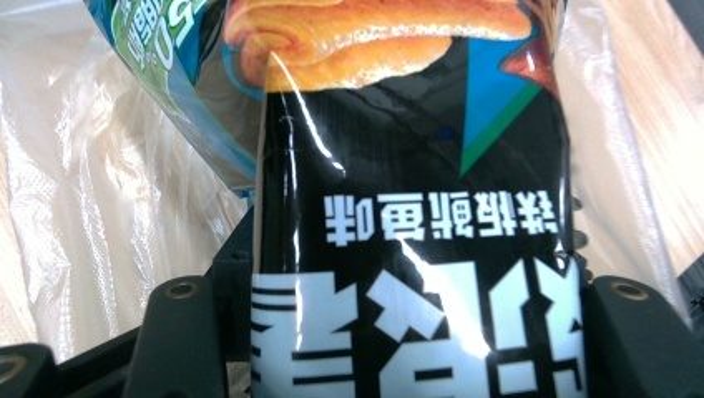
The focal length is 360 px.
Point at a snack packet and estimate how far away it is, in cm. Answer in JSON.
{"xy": [415, 208], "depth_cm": 6.3}
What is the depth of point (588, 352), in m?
0.066
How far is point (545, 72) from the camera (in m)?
0.068
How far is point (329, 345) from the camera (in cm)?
5.9
